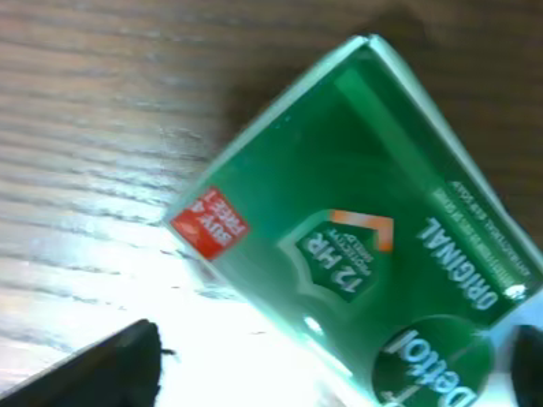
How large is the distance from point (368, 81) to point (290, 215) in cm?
2.8

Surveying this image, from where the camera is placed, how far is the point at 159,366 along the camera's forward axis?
10.1 cm

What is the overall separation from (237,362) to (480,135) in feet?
0.291

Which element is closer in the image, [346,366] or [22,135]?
[346,366]

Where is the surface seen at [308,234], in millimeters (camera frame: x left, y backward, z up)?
(-7, -82, -6)

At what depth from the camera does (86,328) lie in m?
0.127

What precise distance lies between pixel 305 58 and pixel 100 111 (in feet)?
0.166

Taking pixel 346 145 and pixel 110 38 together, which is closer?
pixel 346 145

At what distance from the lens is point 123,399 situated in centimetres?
8.4

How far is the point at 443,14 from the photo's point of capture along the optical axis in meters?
0.098

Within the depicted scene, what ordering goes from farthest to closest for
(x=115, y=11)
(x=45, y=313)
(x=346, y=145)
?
(x=45, y=313) > (x=115, y=11) > (x=346, y=145)

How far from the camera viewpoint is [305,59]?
4.08 inches

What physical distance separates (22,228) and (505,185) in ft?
0.404

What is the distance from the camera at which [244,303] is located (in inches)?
4.77

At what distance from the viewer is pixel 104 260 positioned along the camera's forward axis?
121mm

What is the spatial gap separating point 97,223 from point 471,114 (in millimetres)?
97

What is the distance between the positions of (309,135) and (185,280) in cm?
6.1

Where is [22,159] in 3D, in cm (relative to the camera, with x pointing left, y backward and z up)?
(6.0, -11.6, 1.1)

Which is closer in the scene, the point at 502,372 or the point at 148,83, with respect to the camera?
the point at 502,372

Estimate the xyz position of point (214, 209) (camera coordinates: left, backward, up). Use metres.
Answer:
(0.010, -0.084, -0.001)

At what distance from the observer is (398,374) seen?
8.7 cm

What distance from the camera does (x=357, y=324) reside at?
85mm

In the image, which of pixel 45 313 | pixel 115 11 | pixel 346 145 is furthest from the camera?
pixel 45 313
